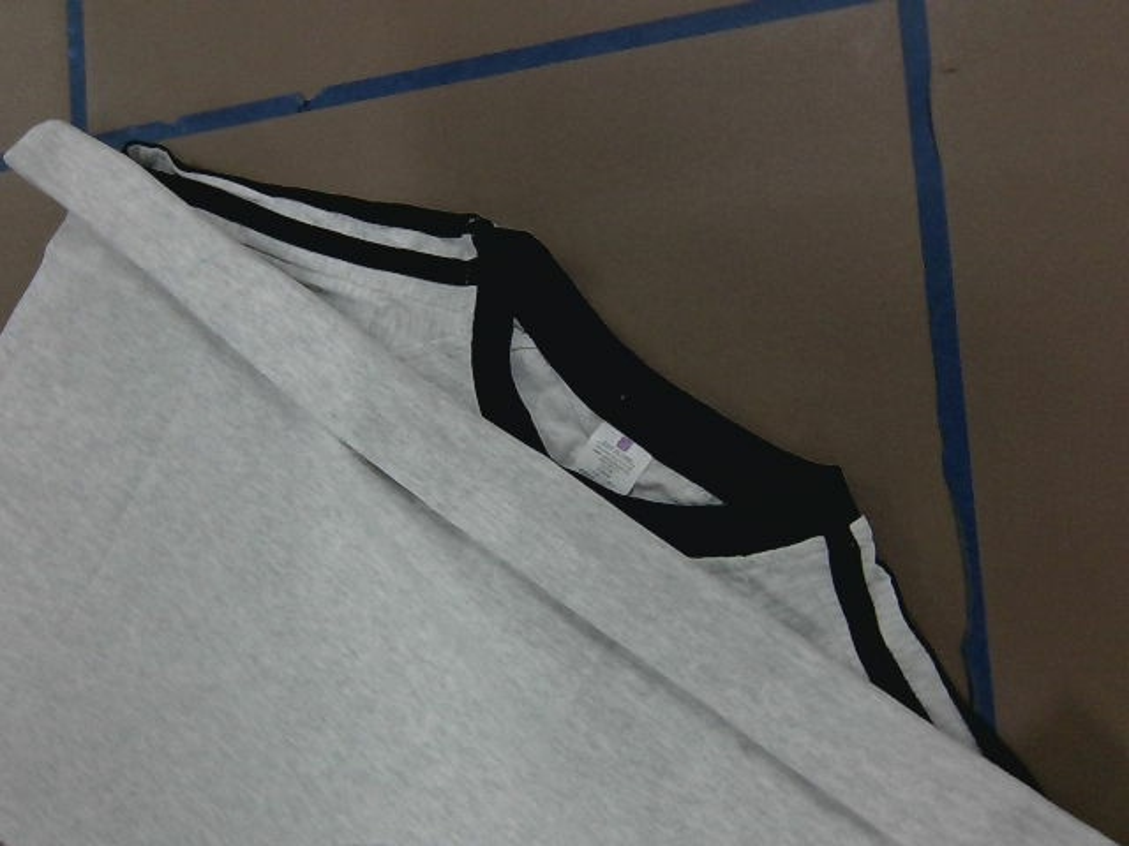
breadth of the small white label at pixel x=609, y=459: 2.5 cm.
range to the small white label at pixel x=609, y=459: 33.4 cm.
